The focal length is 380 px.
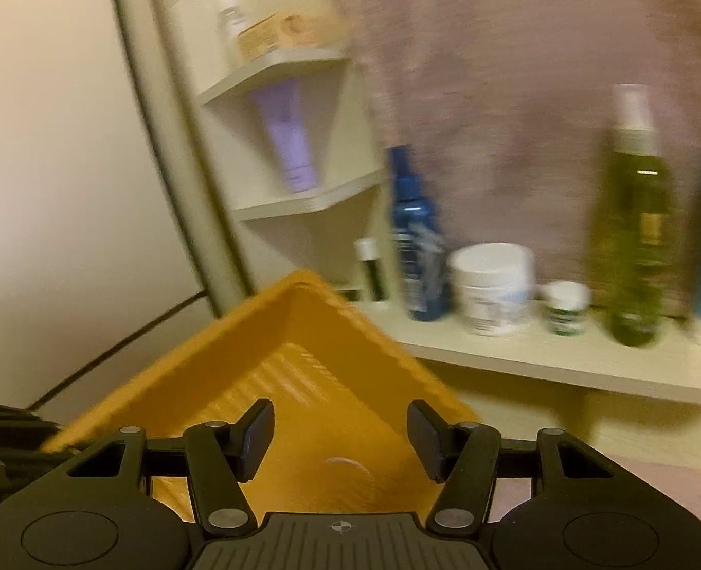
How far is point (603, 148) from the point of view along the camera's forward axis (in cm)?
21.8

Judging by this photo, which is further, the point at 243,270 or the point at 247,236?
the point at 243,270

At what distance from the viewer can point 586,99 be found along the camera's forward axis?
0.21 meters

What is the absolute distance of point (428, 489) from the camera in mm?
271

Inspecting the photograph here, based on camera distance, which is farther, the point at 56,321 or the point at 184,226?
the point at 184,226

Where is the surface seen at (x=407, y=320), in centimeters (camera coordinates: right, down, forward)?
(5.2, 3.2, 34.8)

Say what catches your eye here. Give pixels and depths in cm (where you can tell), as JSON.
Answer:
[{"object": "open tray", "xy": [301, 330], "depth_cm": 34.1}, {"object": "necklace", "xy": [347, 466]}]

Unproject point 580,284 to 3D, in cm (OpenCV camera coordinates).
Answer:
(19.0, -0.4, 27.4)

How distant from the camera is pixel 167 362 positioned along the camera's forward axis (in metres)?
0.24

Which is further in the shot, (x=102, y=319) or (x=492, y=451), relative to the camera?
(x=102, y=319)

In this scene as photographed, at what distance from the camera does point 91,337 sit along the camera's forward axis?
0.44 metres

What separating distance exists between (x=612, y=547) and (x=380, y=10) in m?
0.36

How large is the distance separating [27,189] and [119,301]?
0.21 metres

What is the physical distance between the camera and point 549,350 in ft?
0.83

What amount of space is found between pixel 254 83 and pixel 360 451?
0.34 metres

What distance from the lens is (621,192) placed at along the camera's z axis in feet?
0.66

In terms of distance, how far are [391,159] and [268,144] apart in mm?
171

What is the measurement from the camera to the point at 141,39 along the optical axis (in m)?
0.42
